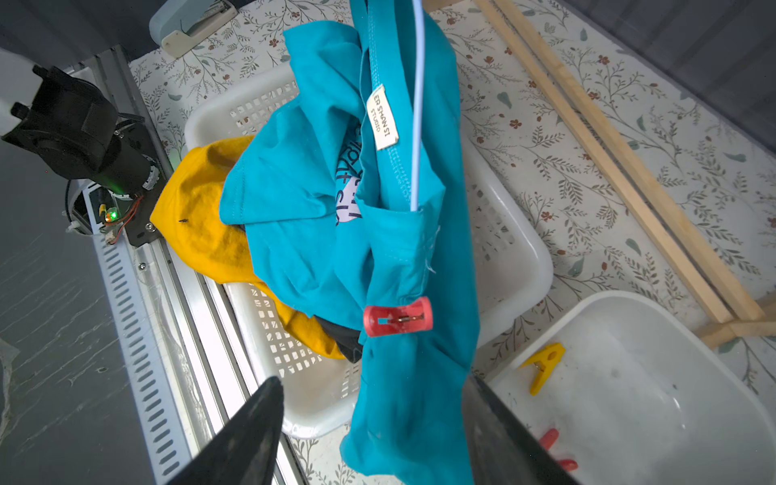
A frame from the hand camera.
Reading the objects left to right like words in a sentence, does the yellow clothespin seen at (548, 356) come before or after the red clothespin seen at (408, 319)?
after
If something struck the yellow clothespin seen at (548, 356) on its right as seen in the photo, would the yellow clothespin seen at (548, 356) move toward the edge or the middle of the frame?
the middle
